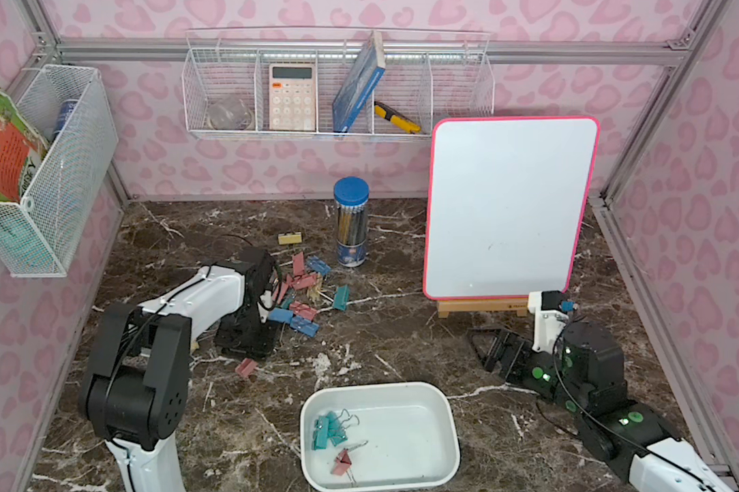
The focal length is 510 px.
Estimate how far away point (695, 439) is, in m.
0.869
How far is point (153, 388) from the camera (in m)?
0.510
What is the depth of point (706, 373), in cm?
96.6
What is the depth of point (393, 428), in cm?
87.9
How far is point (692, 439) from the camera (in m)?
0.864
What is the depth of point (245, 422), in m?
0.888
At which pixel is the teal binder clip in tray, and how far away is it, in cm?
(326, 427), 86.3 cm
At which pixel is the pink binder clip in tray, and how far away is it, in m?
(343, 460), 0.804 m
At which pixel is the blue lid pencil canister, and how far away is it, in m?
(351, 193), 0.971 m
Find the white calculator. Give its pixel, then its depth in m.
(293, 86), 0.964 m
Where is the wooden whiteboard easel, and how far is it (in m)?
(459, 305), 0.987 m
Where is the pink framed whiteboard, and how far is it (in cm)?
(508, 200), 90.2 cm
